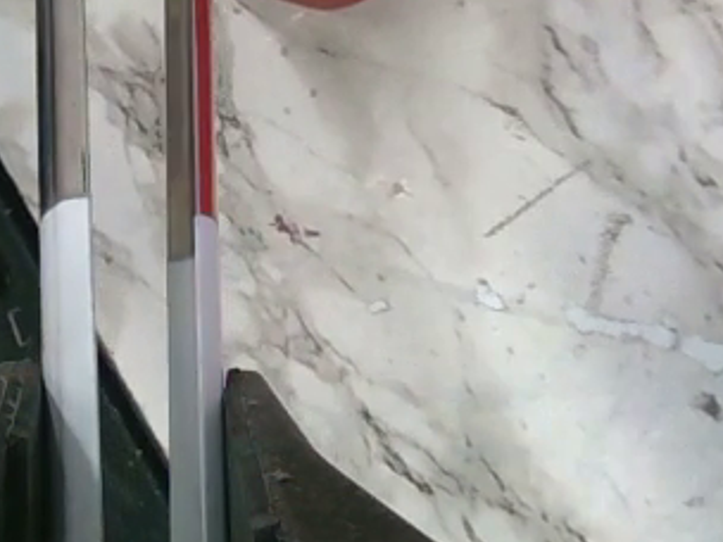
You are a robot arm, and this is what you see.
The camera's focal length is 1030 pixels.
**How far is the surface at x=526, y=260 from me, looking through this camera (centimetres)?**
28.1 cm

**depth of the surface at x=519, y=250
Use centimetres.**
28.2 cm

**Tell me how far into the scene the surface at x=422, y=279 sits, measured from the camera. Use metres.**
0.291 m

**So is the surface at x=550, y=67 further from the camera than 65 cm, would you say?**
no

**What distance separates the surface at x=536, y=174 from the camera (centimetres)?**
27.8 cm

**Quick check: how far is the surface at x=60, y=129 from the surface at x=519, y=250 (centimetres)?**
17.0 cm

